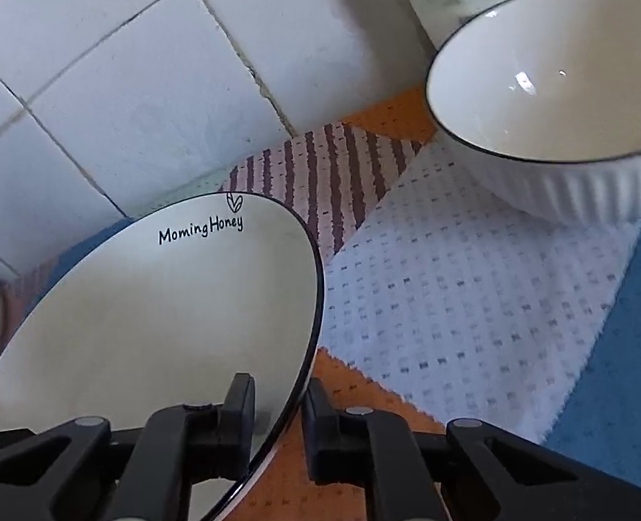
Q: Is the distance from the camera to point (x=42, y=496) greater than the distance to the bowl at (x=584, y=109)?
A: Nope
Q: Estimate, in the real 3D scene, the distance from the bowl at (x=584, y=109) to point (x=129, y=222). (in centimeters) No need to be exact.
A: About 30 cm apart.
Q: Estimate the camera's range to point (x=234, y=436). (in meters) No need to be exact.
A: 0.09 m.
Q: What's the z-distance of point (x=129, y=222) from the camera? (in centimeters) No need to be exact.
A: Around 34 cm.
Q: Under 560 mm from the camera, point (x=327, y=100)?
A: Yep
